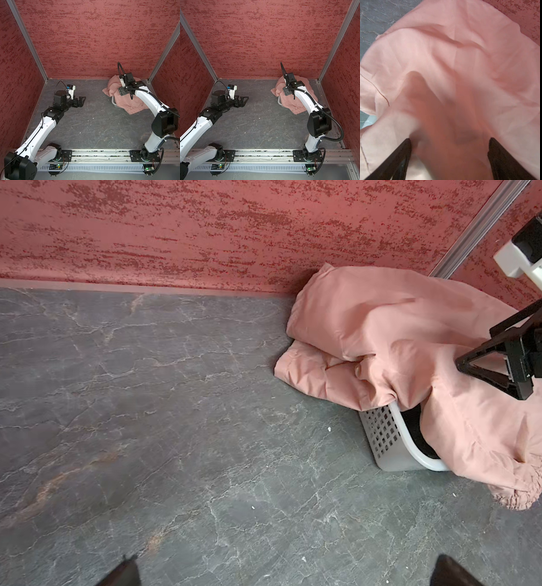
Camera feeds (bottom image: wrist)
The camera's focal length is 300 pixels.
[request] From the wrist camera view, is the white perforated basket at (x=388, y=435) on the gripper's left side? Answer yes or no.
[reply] no
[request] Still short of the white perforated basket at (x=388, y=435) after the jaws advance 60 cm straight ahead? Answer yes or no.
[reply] no
